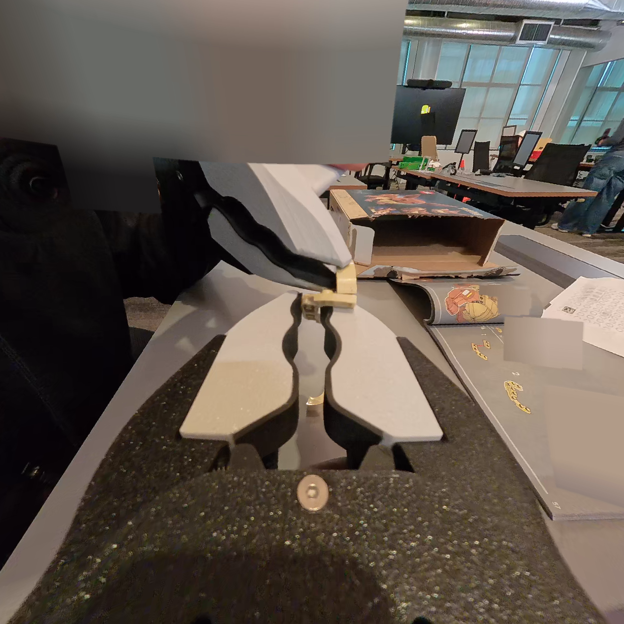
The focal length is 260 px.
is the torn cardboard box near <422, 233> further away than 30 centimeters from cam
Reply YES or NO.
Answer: YES
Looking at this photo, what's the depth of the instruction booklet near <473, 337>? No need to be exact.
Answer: 28 centimeters
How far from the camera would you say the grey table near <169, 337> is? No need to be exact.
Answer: 29 centimeters
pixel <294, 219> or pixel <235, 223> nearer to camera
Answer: pixel <294, 219>
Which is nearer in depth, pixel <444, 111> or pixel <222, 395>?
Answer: pixel <222, 395>
